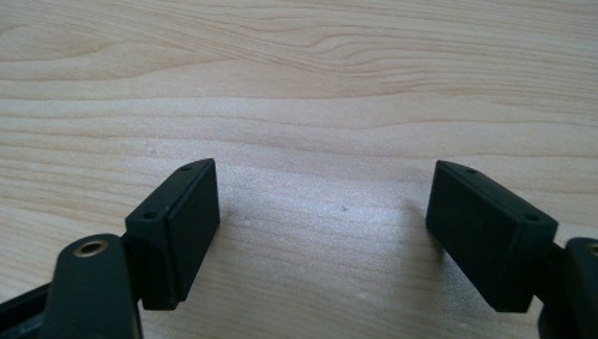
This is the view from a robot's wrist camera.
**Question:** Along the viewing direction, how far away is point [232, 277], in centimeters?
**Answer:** The depth of point [232, 277] is 10 centimeters.

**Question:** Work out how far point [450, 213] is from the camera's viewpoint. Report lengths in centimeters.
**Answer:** Point [450, 213] appears at a camera distance of 8 centimeters.

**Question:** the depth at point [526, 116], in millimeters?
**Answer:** The camera sees point [526, 116] at a depth of 125 millimeters.

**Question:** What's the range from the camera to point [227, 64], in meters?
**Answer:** Seen from the camera, point [227, 64] lies at a depth of 0.14 meters.

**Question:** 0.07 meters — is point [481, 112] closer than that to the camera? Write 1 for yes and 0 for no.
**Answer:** 0

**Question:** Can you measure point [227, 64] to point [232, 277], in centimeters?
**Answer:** Point [227, 64] and point [232, 277] are 9 centimeters apart.

